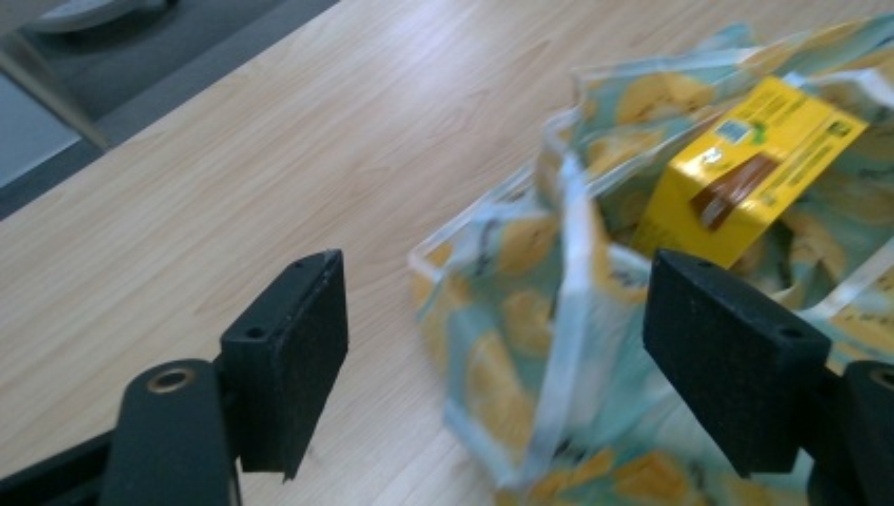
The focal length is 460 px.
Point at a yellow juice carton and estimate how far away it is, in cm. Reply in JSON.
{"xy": [743, 171], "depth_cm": 16.5}
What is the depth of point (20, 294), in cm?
31.1
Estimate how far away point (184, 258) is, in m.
0.308
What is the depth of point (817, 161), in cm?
16.4
